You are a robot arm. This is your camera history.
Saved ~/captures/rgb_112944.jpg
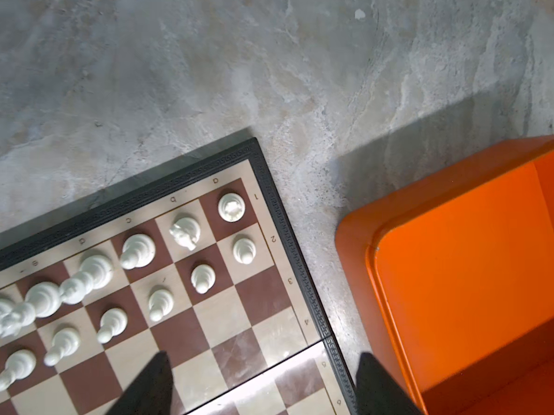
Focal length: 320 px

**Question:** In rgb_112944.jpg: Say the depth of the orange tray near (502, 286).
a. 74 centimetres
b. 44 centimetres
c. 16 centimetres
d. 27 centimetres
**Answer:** d.

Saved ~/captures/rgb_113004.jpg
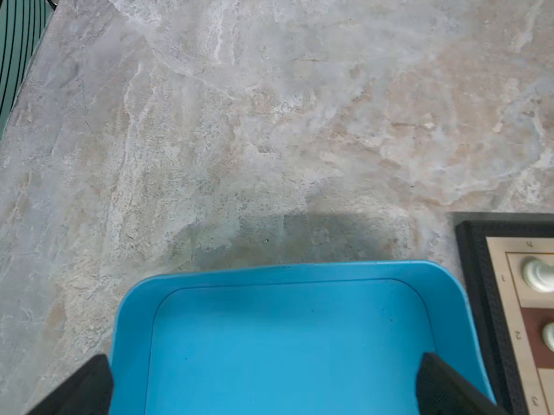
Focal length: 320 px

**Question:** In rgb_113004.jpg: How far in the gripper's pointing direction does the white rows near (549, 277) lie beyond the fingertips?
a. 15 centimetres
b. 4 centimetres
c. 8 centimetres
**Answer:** c.

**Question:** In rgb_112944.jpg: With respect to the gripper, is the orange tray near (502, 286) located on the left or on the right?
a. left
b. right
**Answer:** b.

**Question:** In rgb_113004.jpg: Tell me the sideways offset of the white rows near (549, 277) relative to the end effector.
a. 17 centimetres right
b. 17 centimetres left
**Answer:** a.

